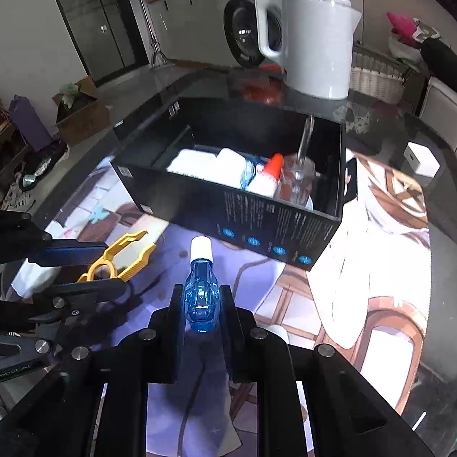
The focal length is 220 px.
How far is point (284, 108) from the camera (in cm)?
16.9
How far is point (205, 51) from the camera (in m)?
1.39
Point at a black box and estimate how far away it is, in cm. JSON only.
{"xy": [276, 229], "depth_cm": 14.1}
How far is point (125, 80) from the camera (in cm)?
184.5
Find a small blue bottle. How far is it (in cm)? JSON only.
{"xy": [201, 286], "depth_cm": 11.1}
